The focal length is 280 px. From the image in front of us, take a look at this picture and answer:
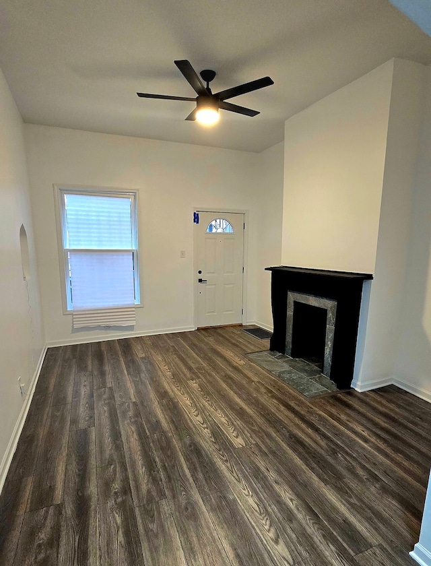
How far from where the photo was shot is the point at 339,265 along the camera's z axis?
305cm

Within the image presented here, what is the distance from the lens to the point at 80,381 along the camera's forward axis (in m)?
3.08

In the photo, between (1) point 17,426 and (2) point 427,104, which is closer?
(1) point 17,426

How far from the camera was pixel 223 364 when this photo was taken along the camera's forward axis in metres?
3.51

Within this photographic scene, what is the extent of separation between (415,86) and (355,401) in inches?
116

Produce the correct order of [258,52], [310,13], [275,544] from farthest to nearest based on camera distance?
1. [258,52]
2. [310,13]
3. [275,544]

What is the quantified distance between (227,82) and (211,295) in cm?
316

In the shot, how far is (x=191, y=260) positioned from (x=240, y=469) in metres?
3.41

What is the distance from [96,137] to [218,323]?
138 inches

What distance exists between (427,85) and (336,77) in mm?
802

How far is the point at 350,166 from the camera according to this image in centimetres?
287

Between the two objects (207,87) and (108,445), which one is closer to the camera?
(108,445)

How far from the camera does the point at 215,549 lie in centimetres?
138

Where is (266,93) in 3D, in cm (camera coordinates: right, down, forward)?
(54, -200, 298)

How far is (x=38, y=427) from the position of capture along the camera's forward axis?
2.29 metres

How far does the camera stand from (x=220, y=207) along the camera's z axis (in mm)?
4875

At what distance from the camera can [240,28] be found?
2076mm

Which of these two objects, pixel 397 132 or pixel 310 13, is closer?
pixel 310 13

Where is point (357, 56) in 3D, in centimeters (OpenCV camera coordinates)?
(121, -192, 239)

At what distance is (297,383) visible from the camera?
3.03 meters

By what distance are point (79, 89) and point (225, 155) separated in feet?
8.13

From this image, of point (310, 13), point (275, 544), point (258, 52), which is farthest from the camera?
point (258, 52)

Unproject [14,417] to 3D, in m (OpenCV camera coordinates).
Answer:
(-1.53, 1.03, 2.16)
